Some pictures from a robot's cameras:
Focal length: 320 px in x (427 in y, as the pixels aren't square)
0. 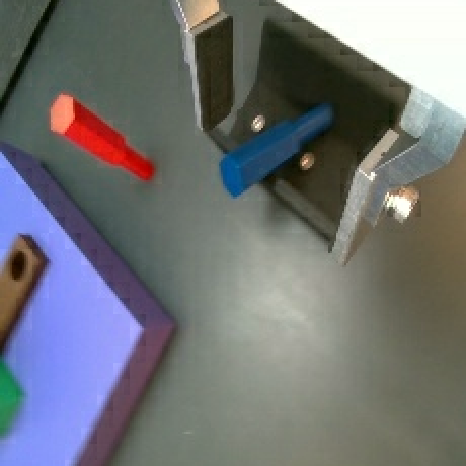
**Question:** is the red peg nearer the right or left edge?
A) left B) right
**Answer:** A)

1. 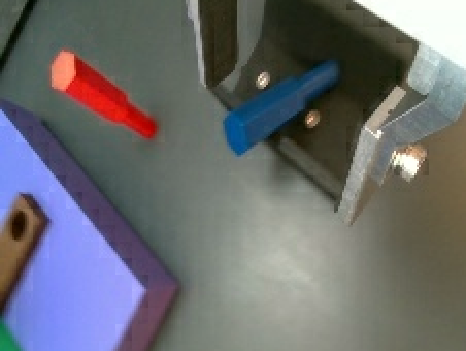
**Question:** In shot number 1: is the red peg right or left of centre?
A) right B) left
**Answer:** B)

